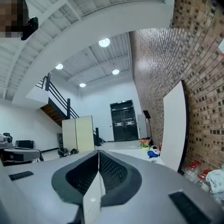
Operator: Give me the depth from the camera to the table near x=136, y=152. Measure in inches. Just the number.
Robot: 42.9
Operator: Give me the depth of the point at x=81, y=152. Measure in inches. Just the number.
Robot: 112.7
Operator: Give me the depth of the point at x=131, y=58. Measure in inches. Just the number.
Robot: 178.3
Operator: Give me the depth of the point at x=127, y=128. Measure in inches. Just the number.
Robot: 231.7
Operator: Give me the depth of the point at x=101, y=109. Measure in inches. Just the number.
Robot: 258.4
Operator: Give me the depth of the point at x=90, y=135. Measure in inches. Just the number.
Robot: 116.0
